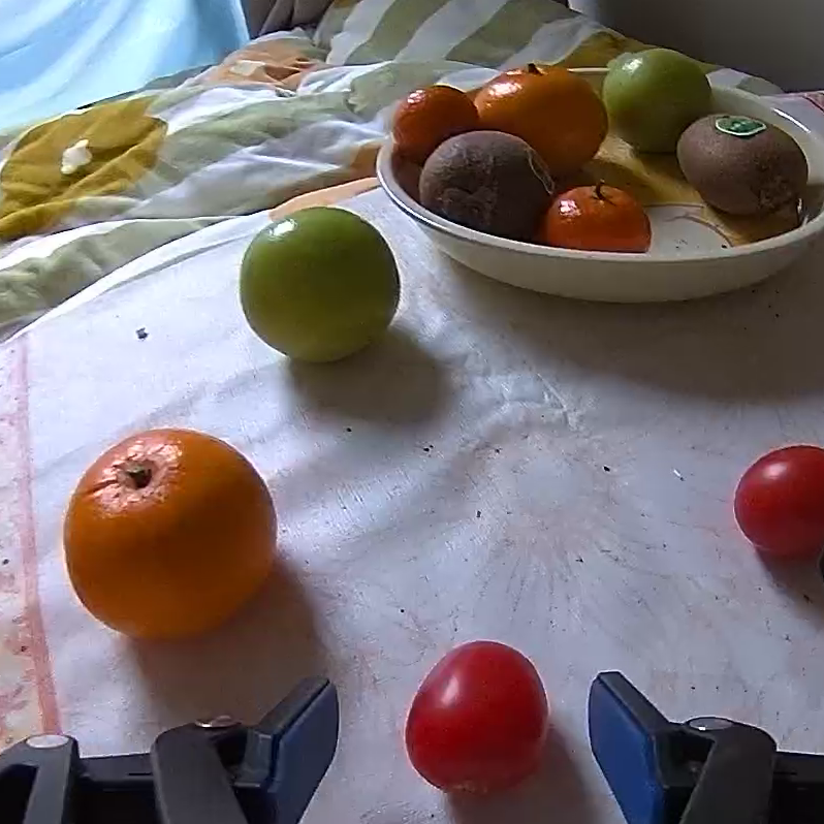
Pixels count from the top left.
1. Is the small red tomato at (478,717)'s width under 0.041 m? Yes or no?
Yes.
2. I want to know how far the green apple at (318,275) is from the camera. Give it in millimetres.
Approximately 243 mm.
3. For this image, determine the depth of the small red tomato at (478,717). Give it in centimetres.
Approximately 15.3 cm.
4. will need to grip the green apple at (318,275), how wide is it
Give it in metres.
Approximately 0.054 m.
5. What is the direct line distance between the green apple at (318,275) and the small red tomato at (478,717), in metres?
Approximately 0.159 m.
